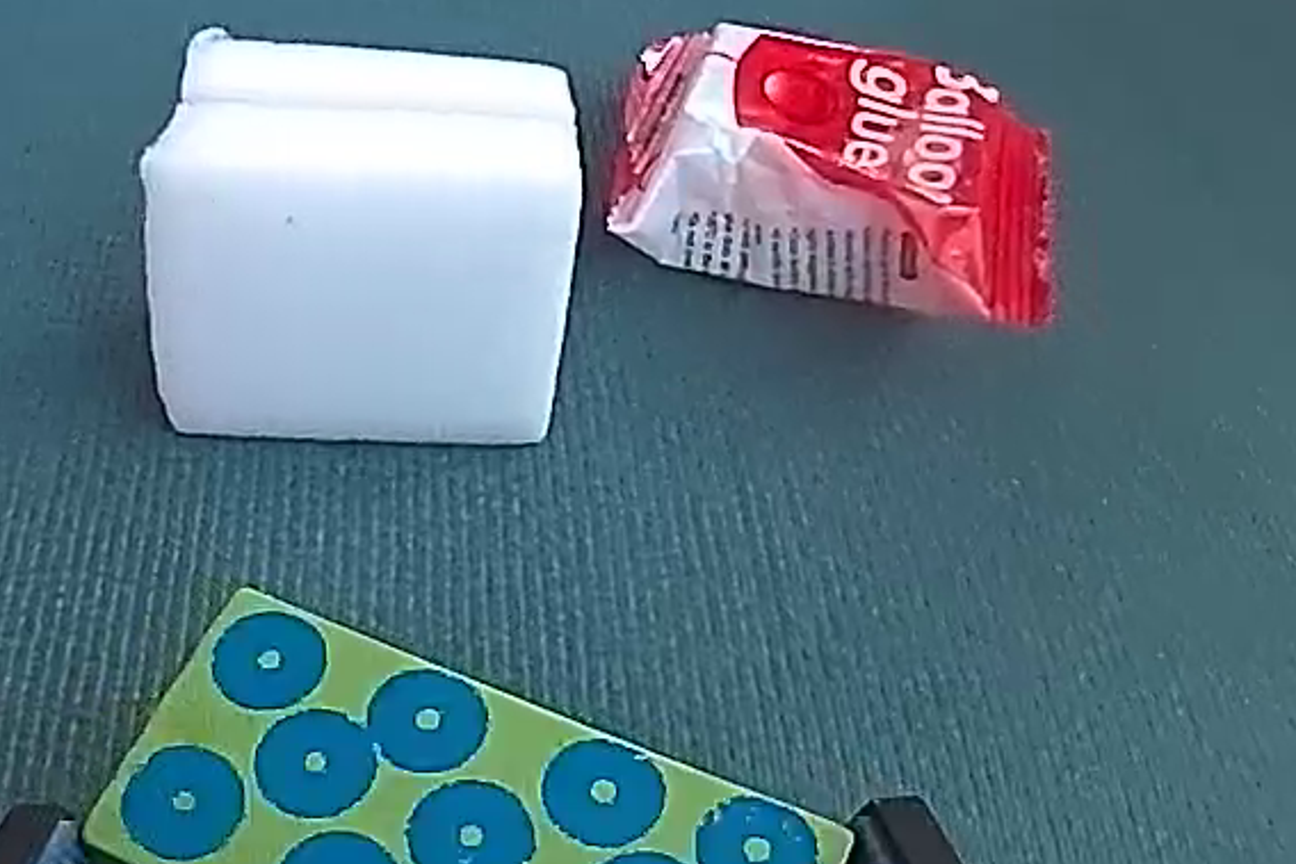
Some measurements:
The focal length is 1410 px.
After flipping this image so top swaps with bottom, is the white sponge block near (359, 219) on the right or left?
Left.

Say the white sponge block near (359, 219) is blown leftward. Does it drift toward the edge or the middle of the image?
The edge.

